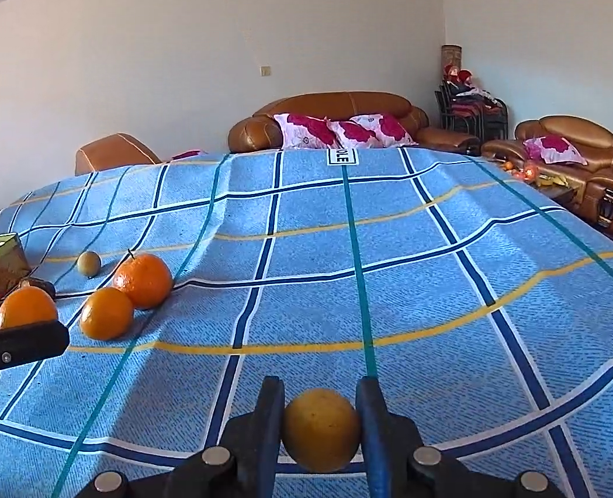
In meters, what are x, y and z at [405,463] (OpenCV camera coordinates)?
(0.023, 0.048, 0.069)

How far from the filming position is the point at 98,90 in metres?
2.097

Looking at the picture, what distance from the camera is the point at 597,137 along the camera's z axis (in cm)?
243.5

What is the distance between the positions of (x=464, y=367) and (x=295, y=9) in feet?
11.119

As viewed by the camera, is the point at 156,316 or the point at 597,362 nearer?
the point at 597,362

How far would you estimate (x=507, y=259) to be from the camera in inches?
8.24

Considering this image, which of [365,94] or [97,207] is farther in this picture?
[365,94]

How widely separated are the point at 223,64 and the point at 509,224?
2.875 m

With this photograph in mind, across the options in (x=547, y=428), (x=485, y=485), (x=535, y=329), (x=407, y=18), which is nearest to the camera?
(x=485, y=485)

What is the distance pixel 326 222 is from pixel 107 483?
1.012 ft

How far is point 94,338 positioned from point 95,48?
2.699 metres

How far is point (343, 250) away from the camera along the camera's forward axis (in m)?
0.305

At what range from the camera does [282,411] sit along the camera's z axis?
0.102 meters

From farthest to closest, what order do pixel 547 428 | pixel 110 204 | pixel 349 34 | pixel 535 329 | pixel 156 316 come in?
pixel 349 34 → pixel 110 204 → pixel 156 316 → pixel 535 329 → pixel 547 428

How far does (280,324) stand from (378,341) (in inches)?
2.48

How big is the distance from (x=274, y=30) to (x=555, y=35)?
2.917m

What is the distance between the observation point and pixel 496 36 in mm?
3214

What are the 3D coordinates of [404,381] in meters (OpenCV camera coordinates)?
(0.051, 0.067, 0.170)

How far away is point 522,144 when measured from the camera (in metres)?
2.798

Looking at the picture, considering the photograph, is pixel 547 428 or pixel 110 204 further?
pixel 110 204

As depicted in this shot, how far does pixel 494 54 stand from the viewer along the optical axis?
3326mm

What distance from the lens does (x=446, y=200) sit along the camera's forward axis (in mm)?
314

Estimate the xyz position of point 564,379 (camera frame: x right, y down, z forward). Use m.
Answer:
(0.118, 0.055, 0.124)
